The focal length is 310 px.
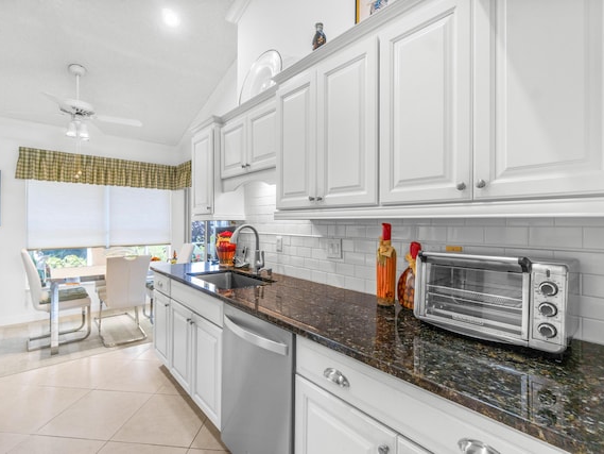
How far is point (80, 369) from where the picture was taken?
275 centimetres

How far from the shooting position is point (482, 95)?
3.29ft

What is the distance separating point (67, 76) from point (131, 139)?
1435 millimetres

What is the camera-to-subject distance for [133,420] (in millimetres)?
2068

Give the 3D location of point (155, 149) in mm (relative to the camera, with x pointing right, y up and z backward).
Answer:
(-2370, 1252, -4978)

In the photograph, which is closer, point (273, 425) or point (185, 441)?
point (273, 425)

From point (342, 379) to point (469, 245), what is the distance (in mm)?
781

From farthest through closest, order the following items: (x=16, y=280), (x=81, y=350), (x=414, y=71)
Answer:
(x=16, y=280) → (x=81, y=350) → (x=414, y=71)

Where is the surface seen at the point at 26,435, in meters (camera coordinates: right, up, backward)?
(-1.73, -1.30, -1.91)

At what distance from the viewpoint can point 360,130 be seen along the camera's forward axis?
4.57ft

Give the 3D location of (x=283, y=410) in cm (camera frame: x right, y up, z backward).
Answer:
(-7, -74, -125)

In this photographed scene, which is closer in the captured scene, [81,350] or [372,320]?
[372,320]

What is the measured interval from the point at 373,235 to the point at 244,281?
1102mm

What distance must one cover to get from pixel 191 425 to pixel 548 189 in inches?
90.2

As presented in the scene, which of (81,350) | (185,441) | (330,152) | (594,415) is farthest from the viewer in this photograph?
(81,350)

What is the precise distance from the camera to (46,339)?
11.1 ft

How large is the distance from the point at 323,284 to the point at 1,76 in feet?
13.2

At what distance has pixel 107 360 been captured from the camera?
9.61 feet

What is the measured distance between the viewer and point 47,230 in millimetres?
4087

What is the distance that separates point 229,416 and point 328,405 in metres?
0.83

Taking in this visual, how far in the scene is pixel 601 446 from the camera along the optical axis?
1.89 feet

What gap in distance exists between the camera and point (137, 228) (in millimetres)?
4808

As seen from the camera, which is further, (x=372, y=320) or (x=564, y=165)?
(x=372, y=320)
